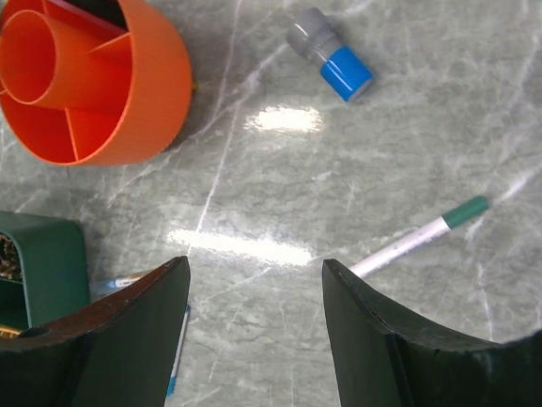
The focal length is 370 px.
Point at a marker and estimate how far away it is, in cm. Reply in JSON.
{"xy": [471, 209], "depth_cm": 27.0}
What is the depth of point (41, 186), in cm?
44.7
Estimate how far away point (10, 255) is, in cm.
41.4
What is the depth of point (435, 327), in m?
0.080
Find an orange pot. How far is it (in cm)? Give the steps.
Location: (95, 93)
Endpoints: (93, 17), (93, 164)
Apparent span = 164 − 17 = 147 px
Real span ≈ 11.0 cm
Distance from the camera = focal length × real span ÷ apparent span = 370 × 11.0 ÷ 147 = 27.7 cm
